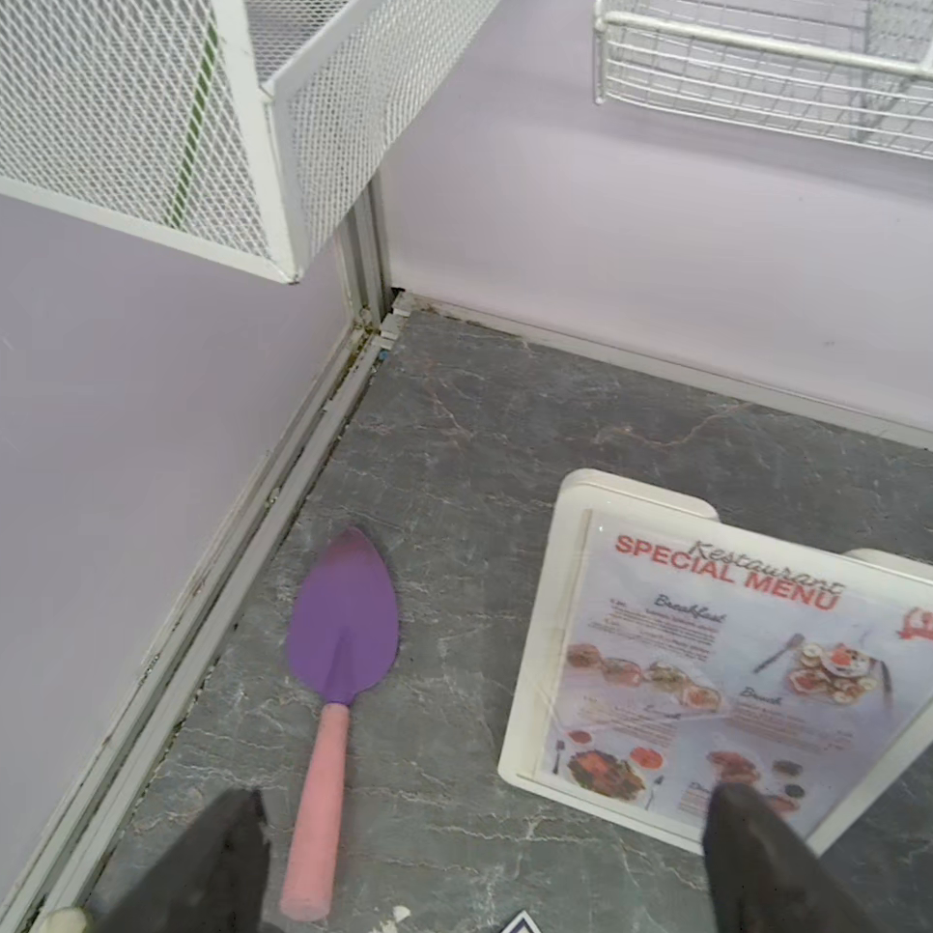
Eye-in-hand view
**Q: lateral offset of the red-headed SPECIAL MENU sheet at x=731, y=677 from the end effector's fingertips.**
right 11.2 cm

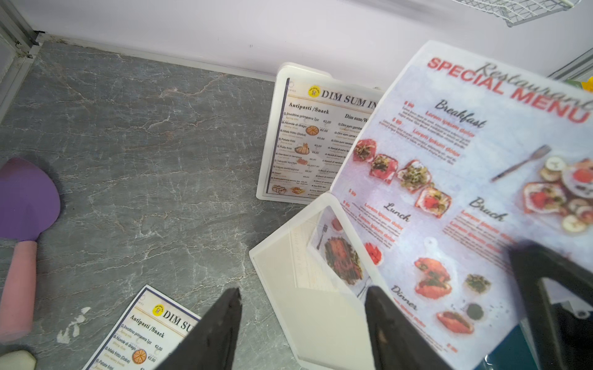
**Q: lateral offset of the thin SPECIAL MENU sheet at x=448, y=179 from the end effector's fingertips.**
right 9.6 cm

